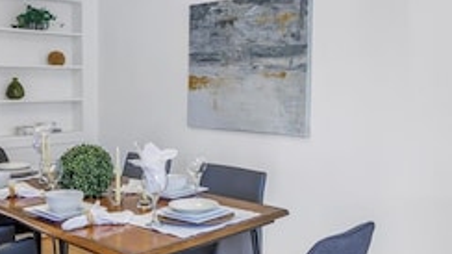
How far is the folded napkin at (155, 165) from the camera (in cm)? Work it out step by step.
Edges: (174, 148), (157, 187)
Real span ~ 17.9 cm
Span in the image = sqrt((174 - 157)**2 + (187 - 148)**2) = 43 px
Focal length ~ 530 px
Distance from the camera = focal length * real span / span in the image = 530 * 17.9 / 43 = 220.6 cm
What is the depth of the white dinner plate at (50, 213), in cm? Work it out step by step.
Edges: (23, 208), (82, 215)
Real span ~ 24.4 cm
Span in the image = sqrt((82 - 23)**2 + (215 - 208)**2) = 59 px
Distance from the camera = focal length * real span / span in the image = 530 * 24.4 / 59 = 219.2 cm
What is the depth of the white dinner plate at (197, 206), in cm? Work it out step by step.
Edges: (167, 205), (221, 205)
Real span ~ 22.6 cm
Span in the image = 221 - 167 = 54 px
Distance from the camera = focal length * real span / span in the image = 530 * 22.6 / 54 = 221.8 cm
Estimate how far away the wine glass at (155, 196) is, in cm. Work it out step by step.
Edges: (155, 169), (155, 223)
Real span ~ 22.3 cm
Span in the image = 223 - 169 = 54 px
Distance from the camera = focal length * real span / span in the image = 530 * 22.3 / 54 = 218.9 cm
